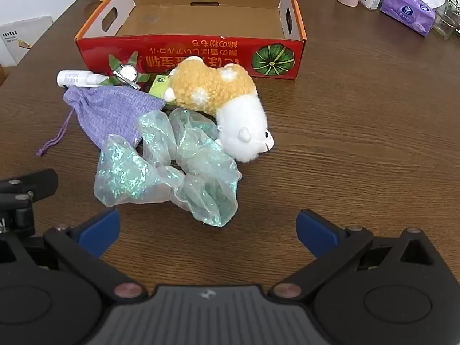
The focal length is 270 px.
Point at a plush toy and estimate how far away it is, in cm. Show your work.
Pixel: (226, 93)
Opposite edges: (180, 63), (273, 144)
Size in the image = sqrt((273 - 180)^2 + (144 - 63)^2) = 123 px
Real size ≈ 13.8 cm
Depth = focal length * real size / size in the image = 270 * 13.8 / 123 = 30.3 cm
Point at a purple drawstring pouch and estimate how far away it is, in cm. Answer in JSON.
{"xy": [104, 109], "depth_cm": 33.9}
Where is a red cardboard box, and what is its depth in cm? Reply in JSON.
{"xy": [224, 19], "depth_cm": 47.4}
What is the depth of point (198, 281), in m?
0.239
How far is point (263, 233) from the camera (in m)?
0.262
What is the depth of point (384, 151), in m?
0.304
